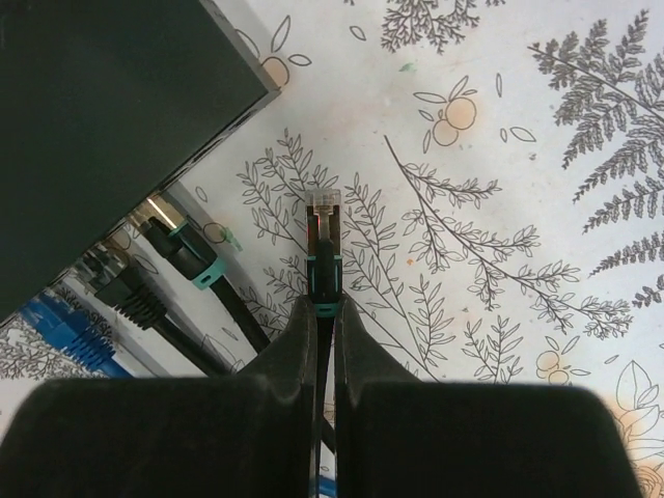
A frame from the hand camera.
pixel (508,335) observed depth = 16.0 centimetres
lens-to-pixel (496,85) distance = 12.8 centimetres
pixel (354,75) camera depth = 12.8 centimetres
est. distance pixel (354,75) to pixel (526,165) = 6.5 centimetres
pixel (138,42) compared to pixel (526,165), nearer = pixel (138,42)
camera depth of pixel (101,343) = 15.2 centimetres
